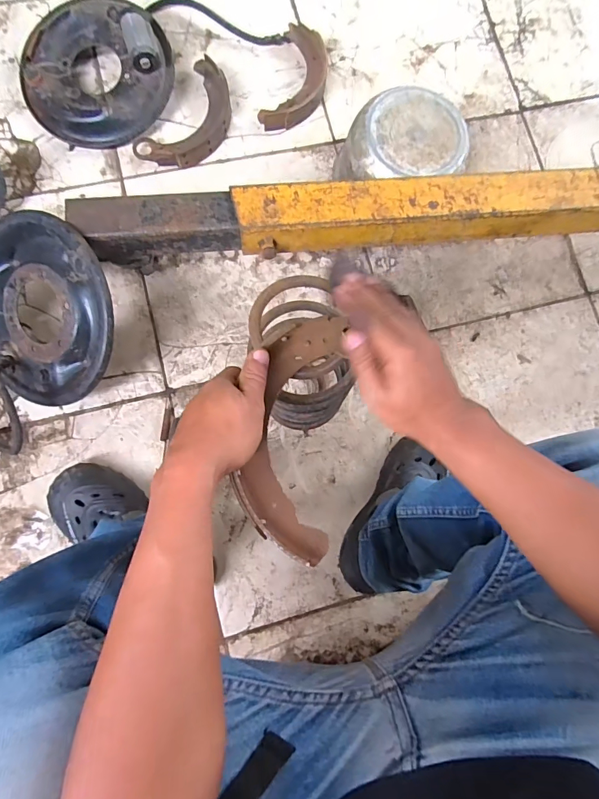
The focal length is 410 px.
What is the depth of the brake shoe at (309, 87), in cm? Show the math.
Edges: (304, 25), (265, 131)
True size across the view ~ 21.7 cm
Size in the image = sqrt((304 - 265)**2 + (131 - 25)**2) = 113 px
Distance = focal length * true size / size in the image = 410 * 21.7 / 113 = 78.7 cm
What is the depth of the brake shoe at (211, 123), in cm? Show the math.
Edges: (214, 62), (140, 159)
True size across the view ~ 22.6 cm
Size in the image = sqrt((214 - 140)**2 + (159 - 62)**2) = 122 px
Distance = focal length * true size / size in the image = 410 * 22.6 / 122 = 76.0 cm
